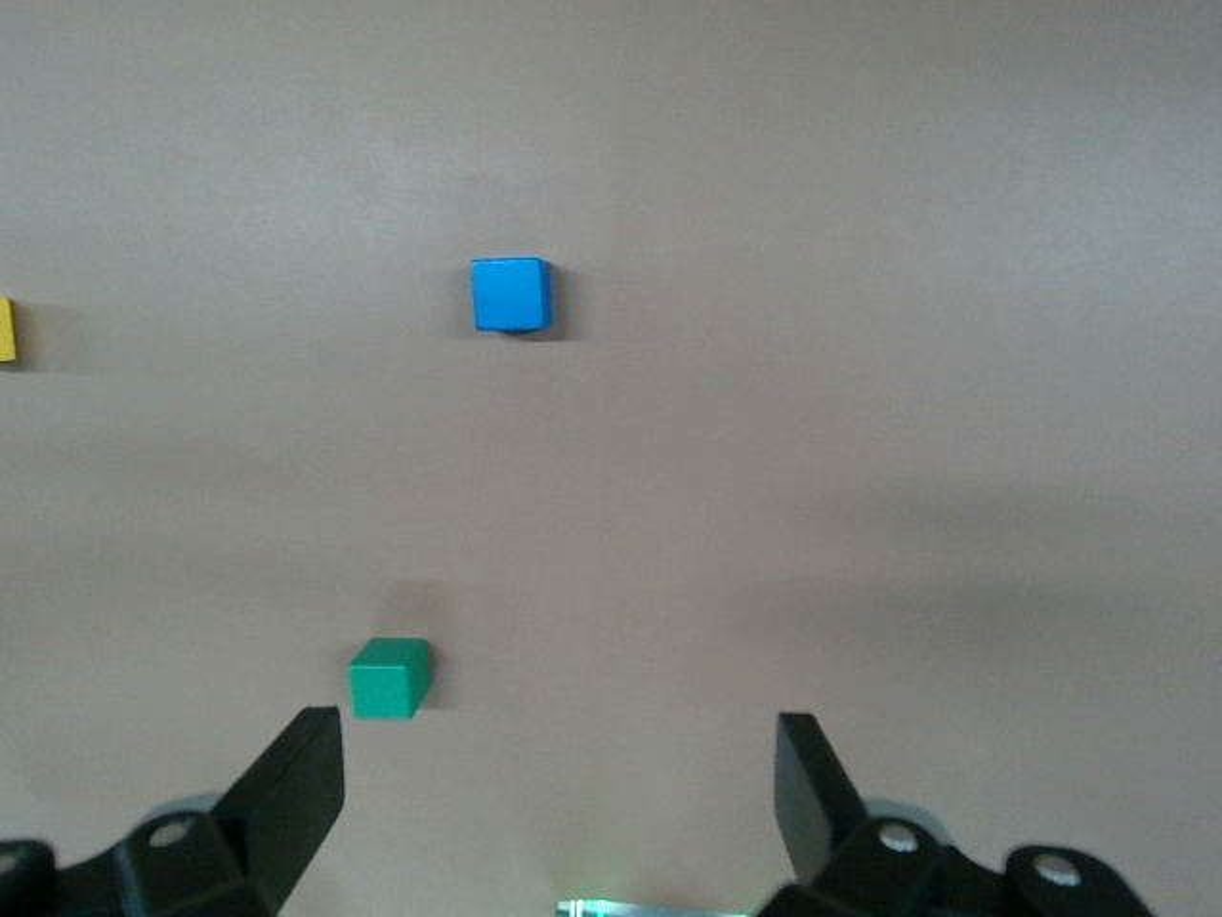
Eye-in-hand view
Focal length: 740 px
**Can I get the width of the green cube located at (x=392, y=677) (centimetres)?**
Close to 6.6 cm.

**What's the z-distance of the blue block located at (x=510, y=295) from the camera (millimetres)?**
Roughly 529 mm from the viewpoint.

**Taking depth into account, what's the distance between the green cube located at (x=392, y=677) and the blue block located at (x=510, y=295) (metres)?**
The distance is about 0.322 m.

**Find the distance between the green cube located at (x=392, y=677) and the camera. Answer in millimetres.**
600 mm or so.

